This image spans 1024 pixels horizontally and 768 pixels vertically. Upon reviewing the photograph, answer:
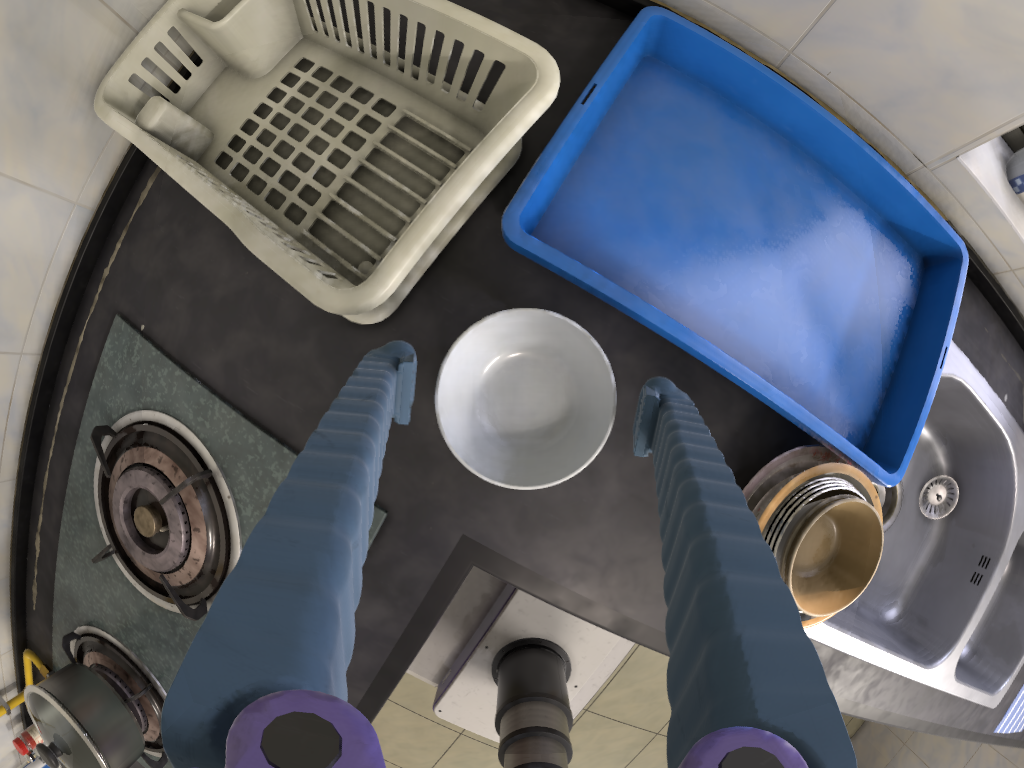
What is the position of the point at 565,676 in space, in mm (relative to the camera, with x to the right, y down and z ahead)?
(132, 724, 1008)

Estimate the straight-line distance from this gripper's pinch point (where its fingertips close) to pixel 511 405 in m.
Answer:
0.046

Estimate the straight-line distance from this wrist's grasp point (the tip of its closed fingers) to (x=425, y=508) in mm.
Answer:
189

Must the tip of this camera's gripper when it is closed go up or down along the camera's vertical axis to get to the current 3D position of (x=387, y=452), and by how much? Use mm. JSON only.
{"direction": "down", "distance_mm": 57}

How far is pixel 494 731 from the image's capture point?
3.343 feet

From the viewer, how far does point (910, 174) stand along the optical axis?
0.380 metres

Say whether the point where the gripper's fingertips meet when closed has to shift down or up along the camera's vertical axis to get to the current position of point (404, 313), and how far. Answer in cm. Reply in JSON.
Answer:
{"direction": "up", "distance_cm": 7.3}

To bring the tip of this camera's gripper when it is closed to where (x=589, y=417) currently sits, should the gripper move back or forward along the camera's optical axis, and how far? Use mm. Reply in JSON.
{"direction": "forward", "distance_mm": 24}

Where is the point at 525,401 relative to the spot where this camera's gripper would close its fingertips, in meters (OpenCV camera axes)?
(0.001, 0.005, 0.044)

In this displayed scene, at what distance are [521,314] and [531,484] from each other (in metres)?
0.112

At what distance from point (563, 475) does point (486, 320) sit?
0.114 metres

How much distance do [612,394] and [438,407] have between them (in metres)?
0.114

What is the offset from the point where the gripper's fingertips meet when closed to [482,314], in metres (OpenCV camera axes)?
(-0.036, -0.071, 0.122)

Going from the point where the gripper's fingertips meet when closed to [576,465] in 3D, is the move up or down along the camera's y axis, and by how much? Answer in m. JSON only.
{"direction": "down", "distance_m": 0.047}

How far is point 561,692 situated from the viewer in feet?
2.774

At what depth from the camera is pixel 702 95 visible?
0.416m

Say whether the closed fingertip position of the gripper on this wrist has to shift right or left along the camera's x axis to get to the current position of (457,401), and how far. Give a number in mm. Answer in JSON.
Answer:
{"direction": "left", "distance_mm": 47}

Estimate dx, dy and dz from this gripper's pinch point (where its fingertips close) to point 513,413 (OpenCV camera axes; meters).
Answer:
(-0.008, 0.014, 0.044)

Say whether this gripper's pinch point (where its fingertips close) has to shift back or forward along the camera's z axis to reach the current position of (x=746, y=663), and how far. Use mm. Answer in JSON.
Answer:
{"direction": "back", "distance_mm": 240}

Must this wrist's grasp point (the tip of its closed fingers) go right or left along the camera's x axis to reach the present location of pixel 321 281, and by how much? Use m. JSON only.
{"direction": "left", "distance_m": 0.136}
